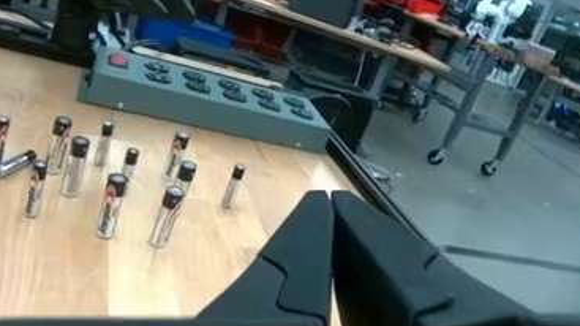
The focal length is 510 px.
Question: Straight-line distance, the spot at pixel <414, 181> to the spot at pixel <285, 179> in m?
Answer: 2.81

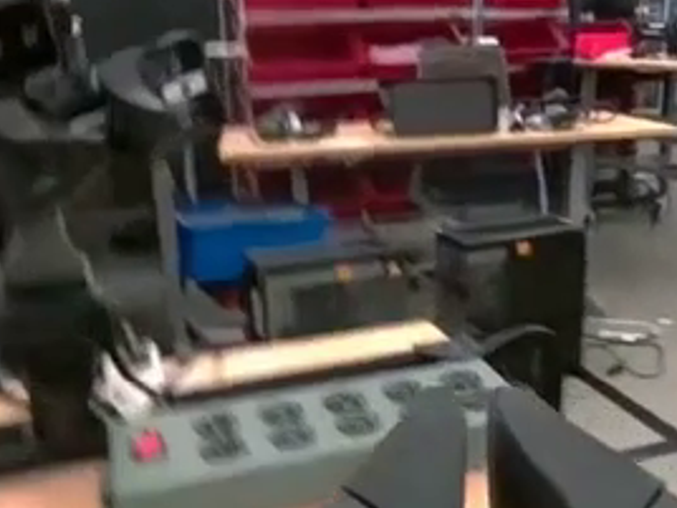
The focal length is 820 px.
Question: Straight-line distance, the spot at pixel <256, 170> to the spot at pixel <359, 104> in m?
Answer: 0.63

